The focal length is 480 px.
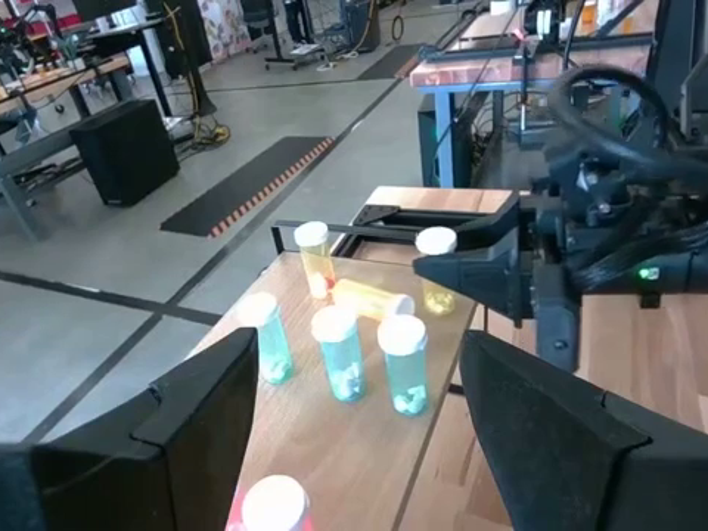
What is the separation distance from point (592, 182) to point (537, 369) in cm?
21.5

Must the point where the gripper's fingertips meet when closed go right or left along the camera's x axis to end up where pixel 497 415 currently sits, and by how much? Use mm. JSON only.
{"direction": "right", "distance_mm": 23}

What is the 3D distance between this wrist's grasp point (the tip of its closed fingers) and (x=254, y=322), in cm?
20.6

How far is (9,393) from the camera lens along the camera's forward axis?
177.6 cm

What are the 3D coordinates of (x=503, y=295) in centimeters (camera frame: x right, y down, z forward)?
(9.2, 1.9, 30.0)

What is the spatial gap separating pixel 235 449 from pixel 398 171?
2948 millimetres

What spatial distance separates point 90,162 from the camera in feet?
9.973

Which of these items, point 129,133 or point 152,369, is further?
point 129,133

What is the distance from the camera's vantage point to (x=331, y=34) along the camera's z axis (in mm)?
5829

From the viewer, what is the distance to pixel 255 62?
6.289 meters

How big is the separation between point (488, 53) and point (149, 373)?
5.422ft

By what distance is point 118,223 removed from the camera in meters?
2.972

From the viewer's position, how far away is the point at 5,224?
10.527 ft

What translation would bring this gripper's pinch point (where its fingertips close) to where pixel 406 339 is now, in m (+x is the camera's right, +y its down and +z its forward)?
(0.025, 0.021, 0.155)

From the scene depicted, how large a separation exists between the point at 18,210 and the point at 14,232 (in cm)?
34.8

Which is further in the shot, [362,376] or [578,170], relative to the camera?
[362,376]

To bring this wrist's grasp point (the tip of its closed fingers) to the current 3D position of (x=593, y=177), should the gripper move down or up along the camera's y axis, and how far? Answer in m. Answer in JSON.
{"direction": "up", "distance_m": 0.068}

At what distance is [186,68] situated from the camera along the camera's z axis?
4.345 m

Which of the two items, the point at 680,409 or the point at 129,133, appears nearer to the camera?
the point at 680,409

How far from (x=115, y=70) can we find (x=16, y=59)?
0.644m

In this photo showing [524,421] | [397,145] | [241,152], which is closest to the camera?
[524,421]

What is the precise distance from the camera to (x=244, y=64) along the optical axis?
628.5cm

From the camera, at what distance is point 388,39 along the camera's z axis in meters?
6.120

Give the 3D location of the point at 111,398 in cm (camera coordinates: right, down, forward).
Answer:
(-88.6, 48.7, 168.1)

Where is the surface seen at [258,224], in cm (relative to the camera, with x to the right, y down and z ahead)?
(-53.9, -22.8, 267.1)

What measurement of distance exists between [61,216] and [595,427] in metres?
3.770

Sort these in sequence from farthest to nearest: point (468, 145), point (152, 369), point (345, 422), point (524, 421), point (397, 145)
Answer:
point (397, 145) > point (468, 145) > point (152, 369) > point (345, 422) > point (524, 421)
